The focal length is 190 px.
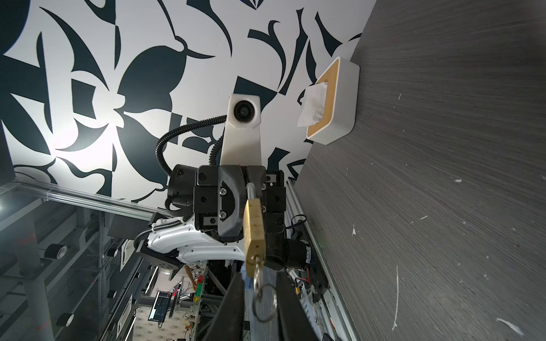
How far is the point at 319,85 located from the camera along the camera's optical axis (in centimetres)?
53.0

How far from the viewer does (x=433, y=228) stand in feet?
0.80

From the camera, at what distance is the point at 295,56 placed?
58.3cm

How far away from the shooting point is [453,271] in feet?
0.70

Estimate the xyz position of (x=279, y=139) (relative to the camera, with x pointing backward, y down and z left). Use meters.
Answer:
(-0.691, -0.113, -0.064)

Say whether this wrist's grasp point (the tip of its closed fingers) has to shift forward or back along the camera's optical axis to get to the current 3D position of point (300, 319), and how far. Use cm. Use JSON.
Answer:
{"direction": "back", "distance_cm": 3.0}

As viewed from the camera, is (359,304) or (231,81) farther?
(231,81)

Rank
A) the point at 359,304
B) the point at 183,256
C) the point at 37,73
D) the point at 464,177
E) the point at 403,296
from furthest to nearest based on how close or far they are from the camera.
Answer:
1. the point at 37,73
2. the point at 183,256
3. the point at 359,304
4. the point at 403,296
5. the point at 464,177

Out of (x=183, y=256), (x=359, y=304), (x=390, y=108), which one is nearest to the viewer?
(x=359, y=304)

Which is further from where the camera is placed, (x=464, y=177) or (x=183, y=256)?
(x=183, y=256)

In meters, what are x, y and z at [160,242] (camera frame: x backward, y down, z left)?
(-0.403, 0.138, 0.212)

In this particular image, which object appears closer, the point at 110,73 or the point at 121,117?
the point at 110,73

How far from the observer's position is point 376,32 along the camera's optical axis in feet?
1.48

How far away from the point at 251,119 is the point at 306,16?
0.52m

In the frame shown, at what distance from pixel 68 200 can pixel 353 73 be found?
38.97 inches

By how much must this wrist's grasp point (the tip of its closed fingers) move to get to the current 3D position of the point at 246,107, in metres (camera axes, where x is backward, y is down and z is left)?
(-0.103, -0.113, 0.014)

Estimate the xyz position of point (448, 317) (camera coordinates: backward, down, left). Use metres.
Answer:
(-0.208, 0.148, -0.205)

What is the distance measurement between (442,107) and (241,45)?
0.50 metres

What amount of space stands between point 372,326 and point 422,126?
293 mm

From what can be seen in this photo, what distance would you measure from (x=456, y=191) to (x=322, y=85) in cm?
38.8

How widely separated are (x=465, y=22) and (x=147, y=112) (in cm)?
72.6

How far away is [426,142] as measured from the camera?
0.907 feet

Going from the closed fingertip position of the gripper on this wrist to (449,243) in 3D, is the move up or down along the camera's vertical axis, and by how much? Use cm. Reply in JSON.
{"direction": "down", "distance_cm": 2.7}

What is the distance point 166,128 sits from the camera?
0.63 metres

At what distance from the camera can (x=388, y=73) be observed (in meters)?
0.38

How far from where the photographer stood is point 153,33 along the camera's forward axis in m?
0.52

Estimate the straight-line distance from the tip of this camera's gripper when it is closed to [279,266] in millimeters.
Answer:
373
